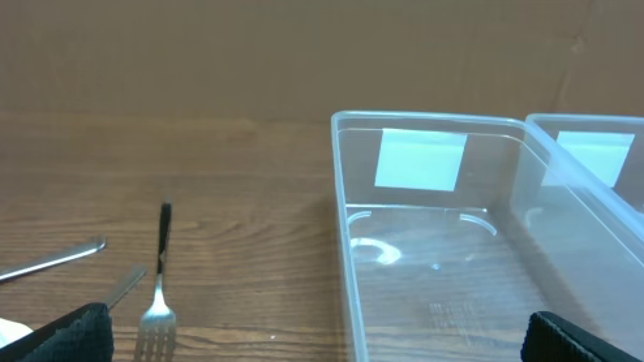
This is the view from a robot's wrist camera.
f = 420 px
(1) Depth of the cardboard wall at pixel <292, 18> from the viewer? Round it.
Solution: 21 in
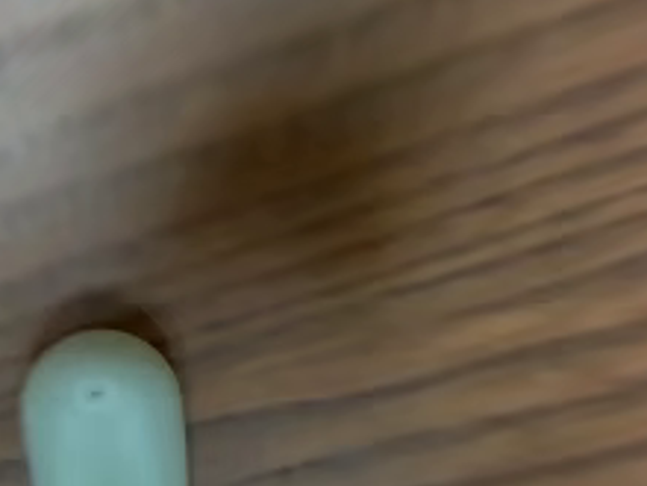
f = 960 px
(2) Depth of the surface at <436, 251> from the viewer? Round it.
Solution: 5 in
